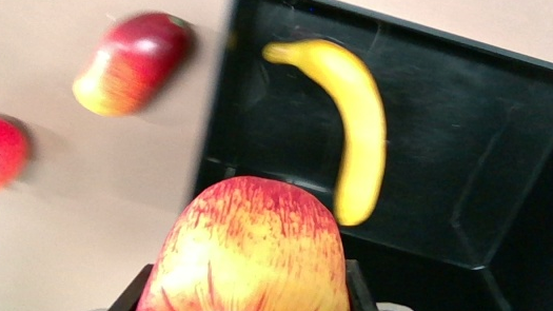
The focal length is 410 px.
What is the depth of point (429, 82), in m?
0.38
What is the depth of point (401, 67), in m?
0.37
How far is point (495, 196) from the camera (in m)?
0.41
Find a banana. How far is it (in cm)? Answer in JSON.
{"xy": [339, 72], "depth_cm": 34.3}
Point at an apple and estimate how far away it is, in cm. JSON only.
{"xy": [245, 294], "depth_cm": 10.5}
